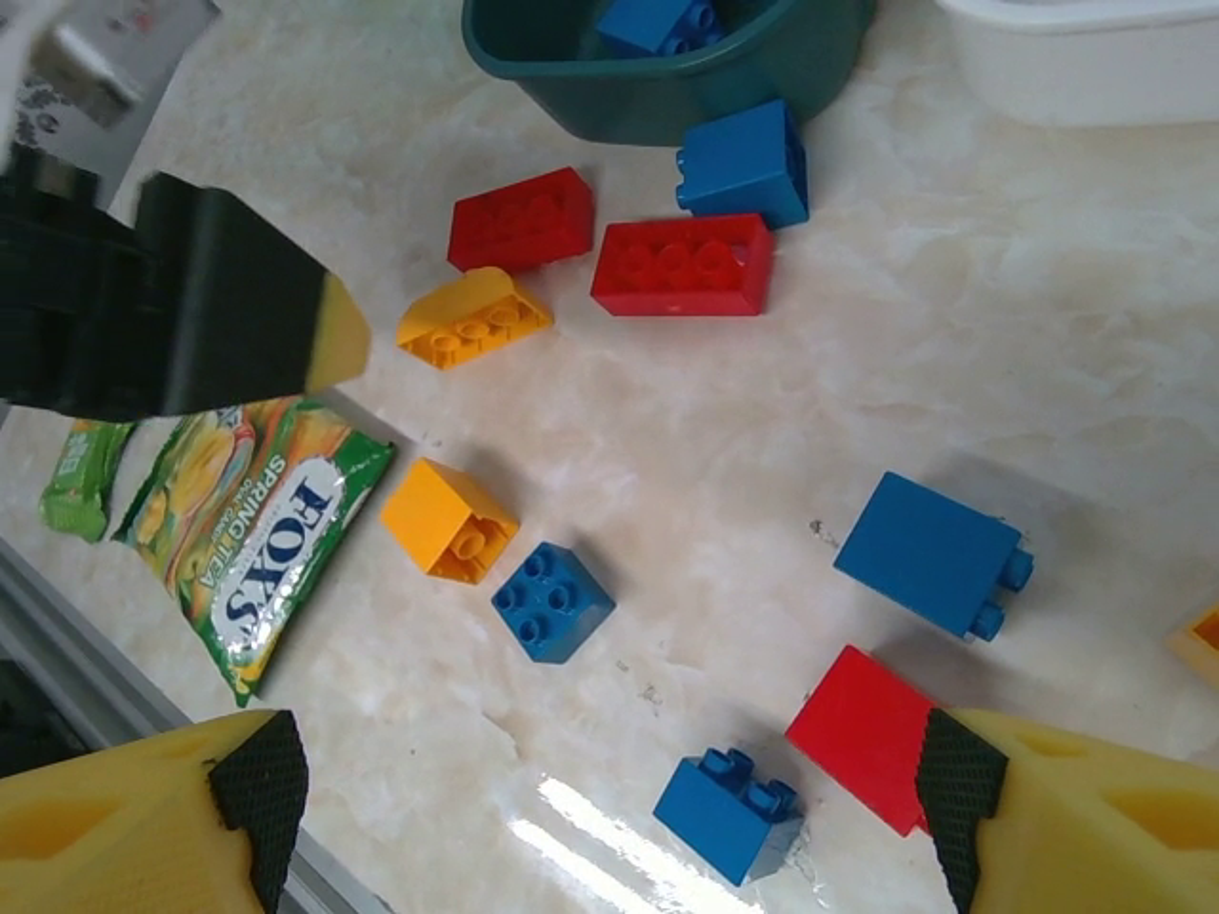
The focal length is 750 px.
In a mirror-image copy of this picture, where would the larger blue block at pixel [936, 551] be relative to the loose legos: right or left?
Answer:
Left
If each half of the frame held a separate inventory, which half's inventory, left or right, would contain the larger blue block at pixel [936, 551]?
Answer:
Right
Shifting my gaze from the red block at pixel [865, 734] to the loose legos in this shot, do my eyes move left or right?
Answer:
Left
